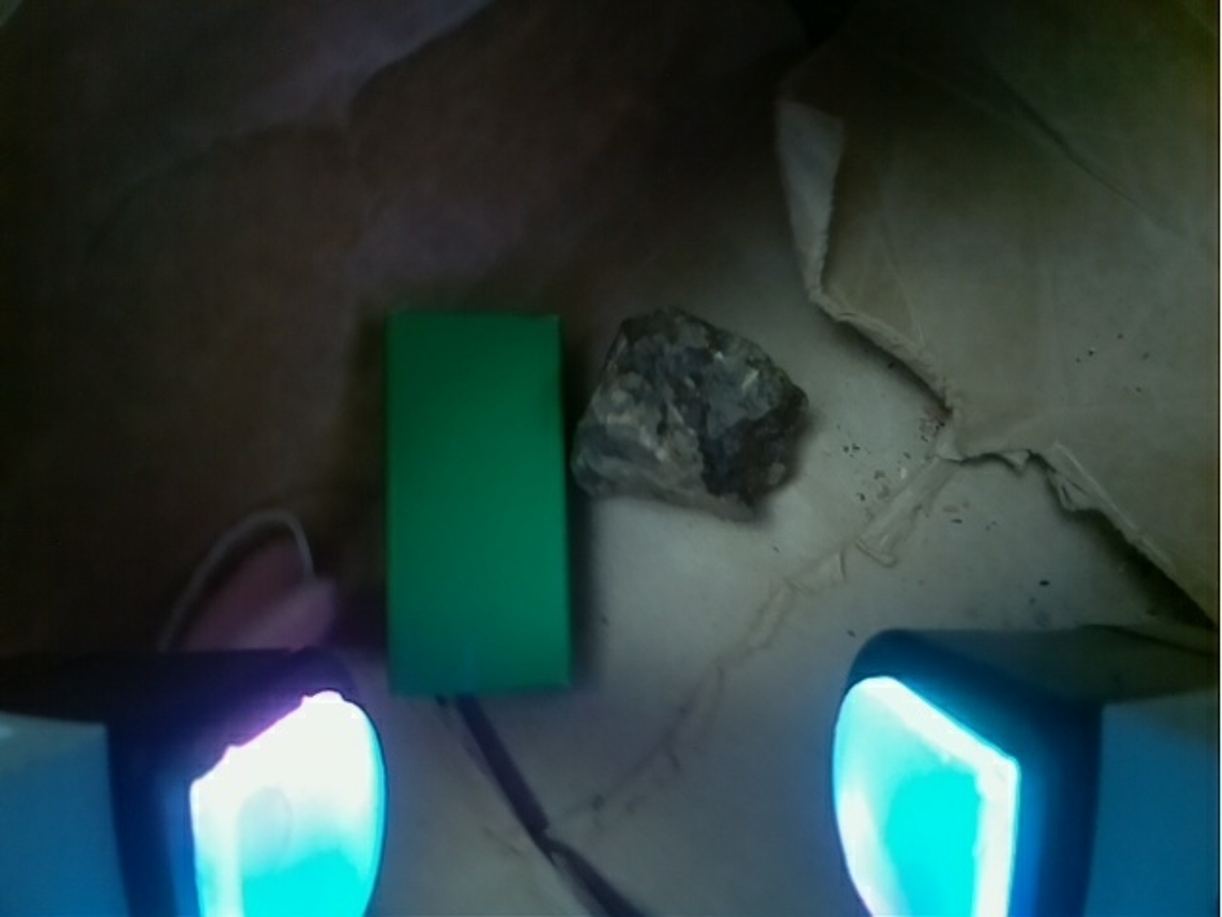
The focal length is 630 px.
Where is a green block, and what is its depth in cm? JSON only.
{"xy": [480, 501], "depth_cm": 9.9}
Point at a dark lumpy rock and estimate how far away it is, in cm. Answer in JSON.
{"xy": [688, 409], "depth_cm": 8.9}
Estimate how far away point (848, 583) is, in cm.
10.0
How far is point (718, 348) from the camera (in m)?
0.094
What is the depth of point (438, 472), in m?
0.098
